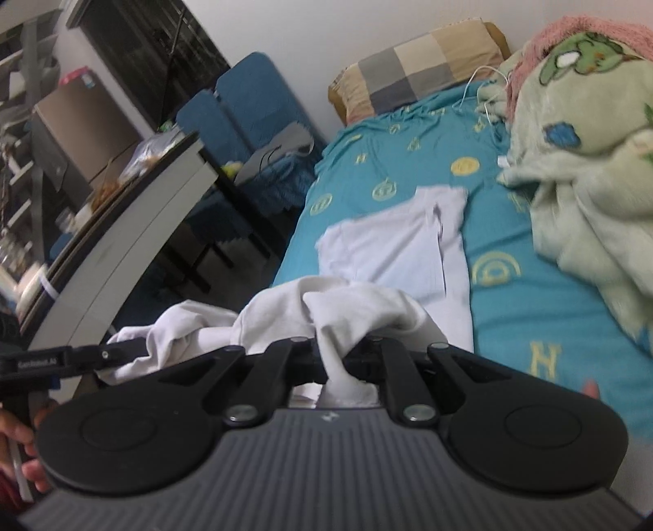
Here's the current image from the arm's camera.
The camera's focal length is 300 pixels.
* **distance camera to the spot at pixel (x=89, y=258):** 58 cm
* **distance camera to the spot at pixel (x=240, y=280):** 161 cm
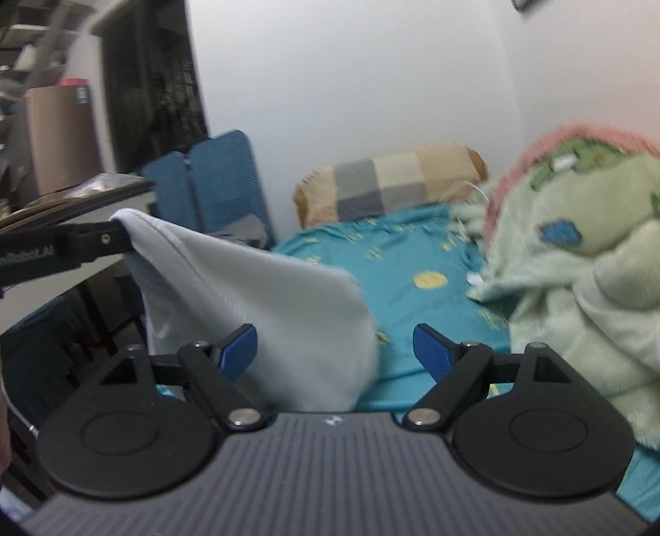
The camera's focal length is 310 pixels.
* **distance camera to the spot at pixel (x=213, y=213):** 151 cm
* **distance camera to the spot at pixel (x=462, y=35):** 107 cm
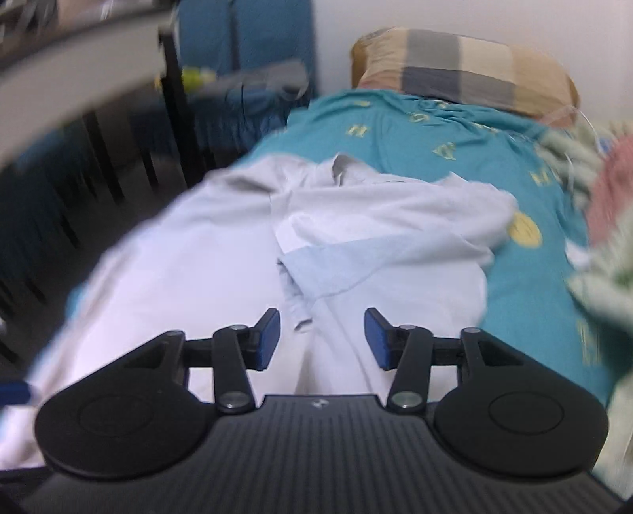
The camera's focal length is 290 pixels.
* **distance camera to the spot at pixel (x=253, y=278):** 26 cm
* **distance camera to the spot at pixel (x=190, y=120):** 72 cm
